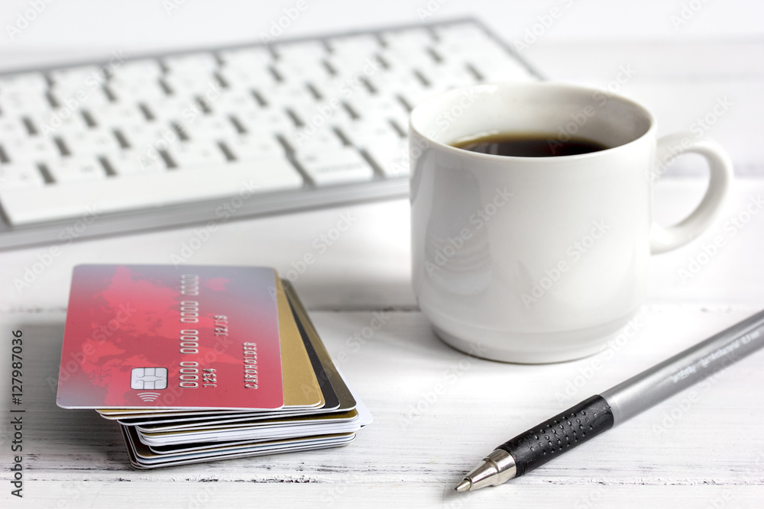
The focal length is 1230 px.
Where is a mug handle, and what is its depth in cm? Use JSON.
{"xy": [710, 197], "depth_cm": 34.1}
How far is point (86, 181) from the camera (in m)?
0.399
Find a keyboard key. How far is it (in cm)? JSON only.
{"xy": [335, 166], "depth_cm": 41.5}
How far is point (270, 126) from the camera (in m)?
0.434
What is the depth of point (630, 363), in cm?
33.5
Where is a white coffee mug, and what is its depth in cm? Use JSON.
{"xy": [541, 218], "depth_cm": 30.9}
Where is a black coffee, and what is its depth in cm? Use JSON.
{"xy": [529, 145], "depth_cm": 35.4}
